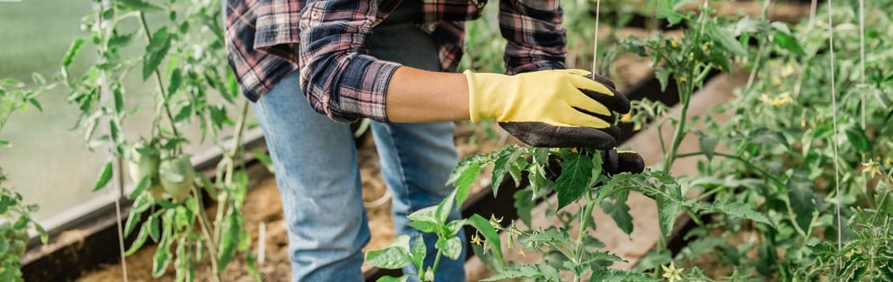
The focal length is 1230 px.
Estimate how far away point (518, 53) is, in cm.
186.1
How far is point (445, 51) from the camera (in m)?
2.03
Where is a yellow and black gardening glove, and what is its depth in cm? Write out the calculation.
Pixel: (550, 107)
Edge pixels: (469, 94), (629, 110)
Span in the image = sqrt((629 - 469)^2 + (110 - 94)^2) = 161 px
True span ≈ 20.0 cm
Depth = focal length * true span / span in the image = 1230 * 20.0 / 161 = 152.8 cm
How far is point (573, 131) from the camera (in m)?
1.51
